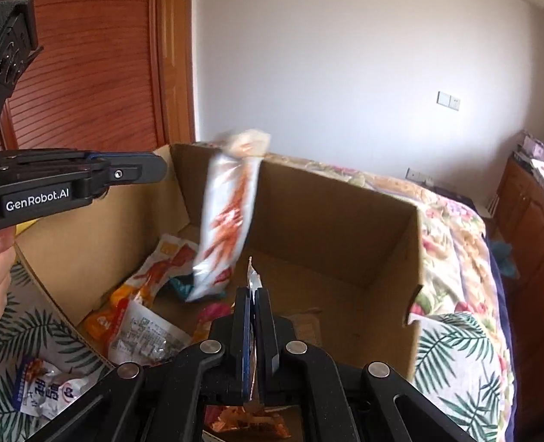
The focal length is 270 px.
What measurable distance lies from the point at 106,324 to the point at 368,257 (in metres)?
0.286

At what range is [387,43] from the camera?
1.303 m

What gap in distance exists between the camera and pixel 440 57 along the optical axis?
1.200 m

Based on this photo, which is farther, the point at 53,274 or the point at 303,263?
the point at 303,263

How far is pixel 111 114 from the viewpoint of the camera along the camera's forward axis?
834 millimetres

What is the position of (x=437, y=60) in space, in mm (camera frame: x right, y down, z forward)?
(1087, -1020, 1220)

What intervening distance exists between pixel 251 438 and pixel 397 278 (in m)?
0.179

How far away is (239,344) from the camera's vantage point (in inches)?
3.15

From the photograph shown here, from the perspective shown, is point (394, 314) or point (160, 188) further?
point (160, 188)

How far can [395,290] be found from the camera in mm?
195

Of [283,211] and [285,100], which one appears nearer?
[283,211]

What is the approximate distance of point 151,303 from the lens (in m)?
0.244

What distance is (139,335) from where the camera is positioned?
0.203 m

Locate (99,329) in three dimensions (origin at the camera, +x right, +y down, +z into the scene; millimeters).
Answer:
(-173, 111, 212)

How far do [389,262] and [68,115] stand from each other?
3.231 ft

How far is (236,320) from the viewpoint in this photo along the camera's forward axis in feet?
0.305

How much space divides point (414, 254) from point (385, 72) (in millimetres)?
1712

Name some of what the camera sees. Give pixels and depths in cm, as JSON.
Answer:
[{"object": "leaf-print bed cover", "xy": [451, 353], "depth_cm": 22.1}]
